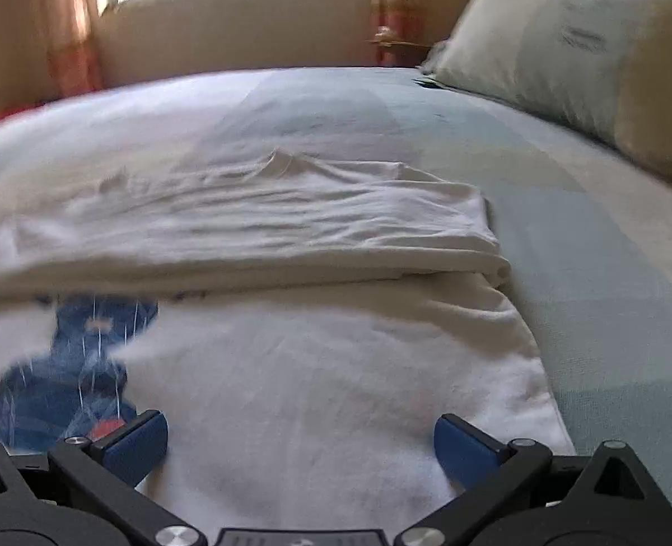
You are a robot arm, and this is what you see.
Quick one: depth of the pillow at (590,52) in centimeters?
50.5 centimeters

what depth is the big bed at (623,283) at
(Unit: centimeters)
23.7 centimeters

i need the depth for pixel (76,152)
(Unit: centimeters)
50.6 centimeters

What's the distance between pixel (434,187) and the pillow at (590,52) in centimeters?
46.9 centimeters

Pixel (351,95) is how far from pixel (284,78) in centimeters?
36.0 centimeters

